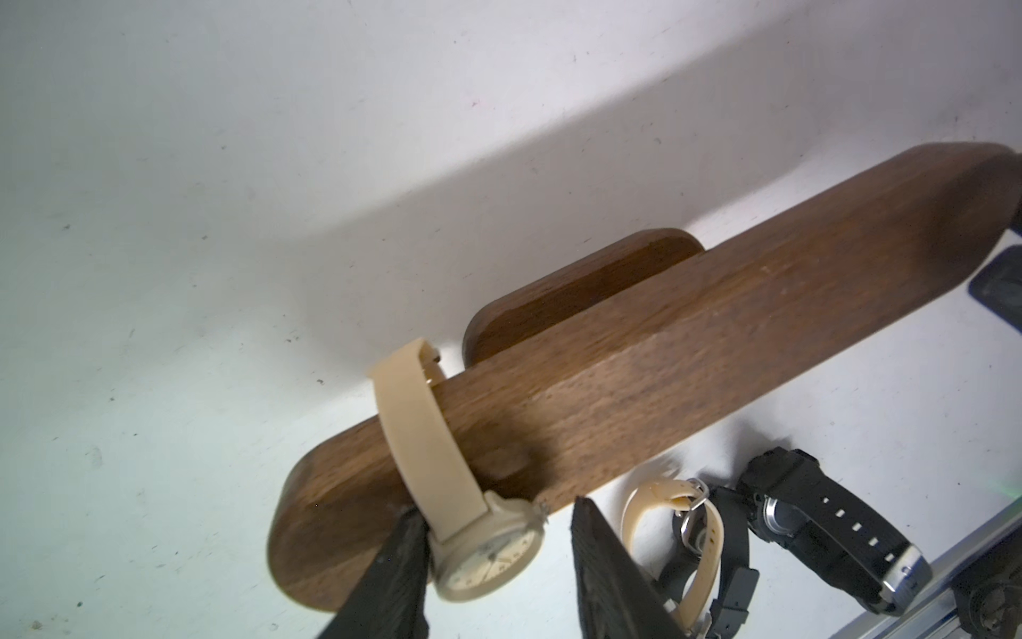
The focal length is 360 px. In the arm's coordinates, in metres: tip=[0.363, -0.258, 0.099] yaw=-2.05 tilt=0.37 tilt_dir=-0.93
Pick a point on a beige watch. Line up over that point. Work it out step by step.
Beige watch: pixel (487, 547)
Where the gripper would land: (505, 517)
Gap right in the image ~ -0.006 m
Gap up in the image ~ 0.003 m
Image right, in the arm's axes = (cos(yaw), sin(yaw)) = (cos(-2.05), sin(-2.05)) = (-0.461, -0.887)
Image up, in the arm's axes = (-sin(yaw), cos(yaw)) = (0.887, -0.461)
Move = gap right * image right + gap up * image up = -0.006 * (-0.461, -0.887) + 0.003 * (0.887, -0.461) = (0.005, 0.004) m
New position = tip + move = (0.363, -0.258) + (0.005, 0.004) = (0.368, -0.254) m
Length of the move = sqrt(0.005**2 + 0.004**2) = 0.006 m
Already lined up (within 0.02 m)? 0.006 < 0.02, so yes
